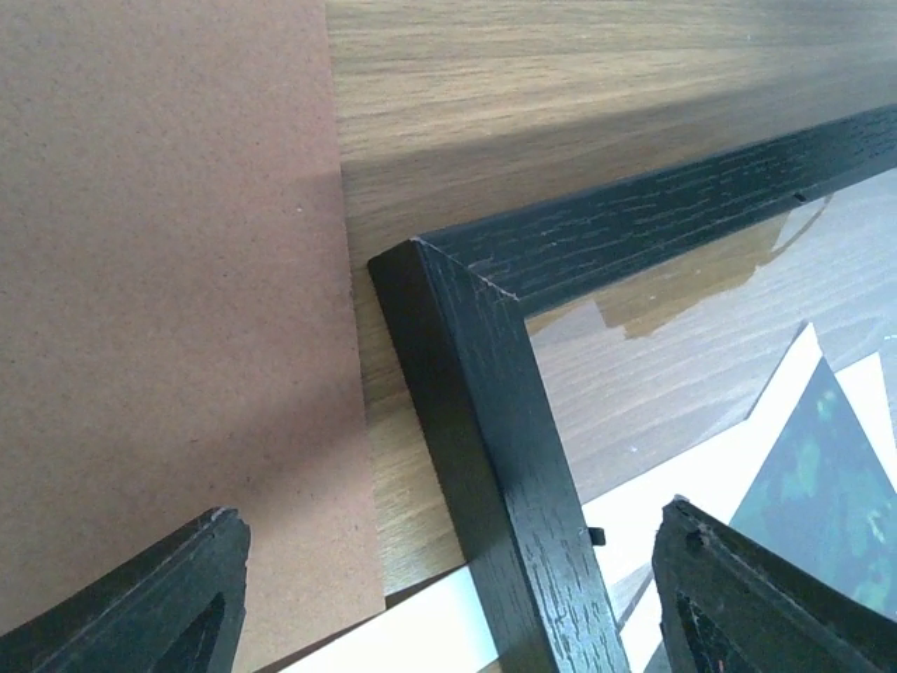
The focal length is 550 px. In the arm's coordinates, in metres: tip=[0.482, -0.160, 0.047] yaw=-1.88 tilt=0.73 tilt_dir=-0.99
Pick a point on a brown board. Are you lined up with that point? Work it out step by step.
Brown board: pixel (182, 379)
Spot straight below the gripper: (384, 510)
Error right in the image ≈ -0.042 m
Error up in the image ≈ 0.029 m
Image right, in the arm's axes = (cos(yaw), sin(yaw)) = (cos(-1.88), sin(-1.88)) = (-0.304, -0.953)
Image up, in the arm's axes = (-sin(yaw), cos(yaw)) = (0.953, -0.304)
Move = error right × image right + error up × image up = -0.042 × (-0.304, -0.953) + 0.029 × (0.953, -0.304) = (0.040, 0.031) m
Goal = tip + move = (0.482, -0.160) + (0.040, 0.031) = (0.522, -0.129) m
Distance to move = √(0.040² + 0.031²) = 0.051 m
Lined up (within 0.02 m)? 0.051 ≥ 0.02, so no
